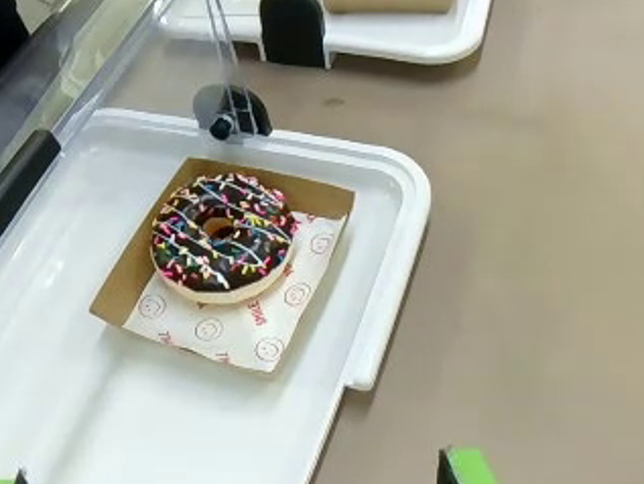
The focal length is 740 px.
Between pixel (642, 352) and pixel (634, 127), the one more in the foreground is pixel (642, 352).
Measured from the camera, the closer of pixel (244, 466) and pixel (596, 57) is pixel (244, 466).
The range from the camera to pixel (352, 171) is 20.1 inches.
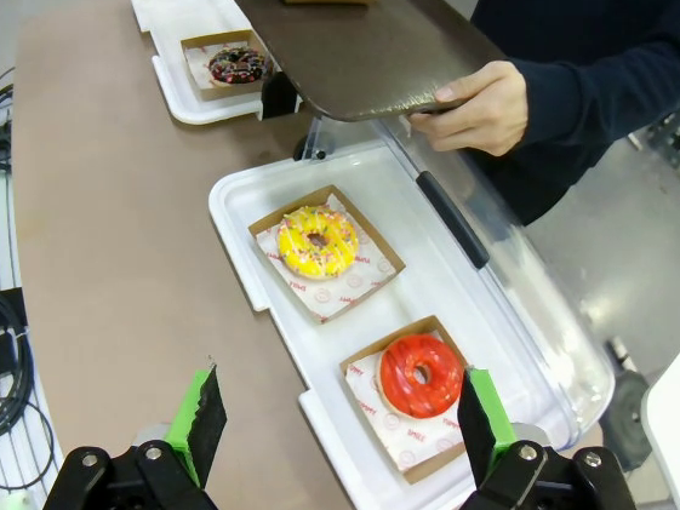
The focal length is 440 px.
Between pixel (307, 404) and pixel (432, 326), the one more in the foreground is pixel (307, 404).
Measured from the camera, the closer of pixel (81, 418) and pixel (315, 179) is pixel (81, 418).
The range from the camera to pixel (23, 502) is 16.0 inches.
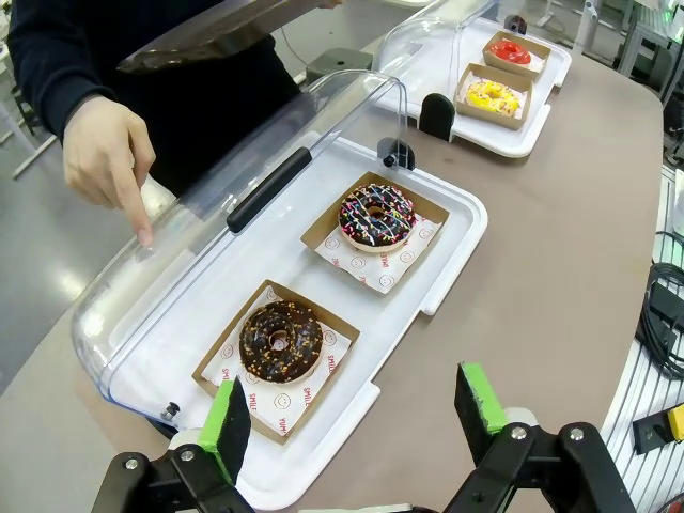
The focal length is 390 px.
Between pixel (138, 313) and pixel (193, 401), the one more in the foreground is pixel (138, 313).
Measured from the camera, the closer of pixel (136, 325) and pixel (422, 330) is pixel (136, 325).
The range from the camera to pixel (612, 412) is 18.9 inches.
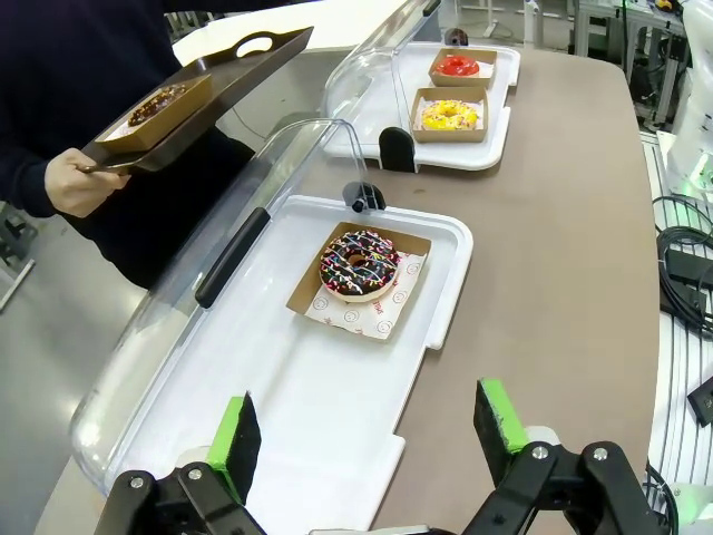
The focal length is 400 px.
Between pixel (406, 386) and pixel (492, 236), the one more in the foreground is pixel (406, 386).
The range from the camera to pixel (524, 240) is 19.4 inches.
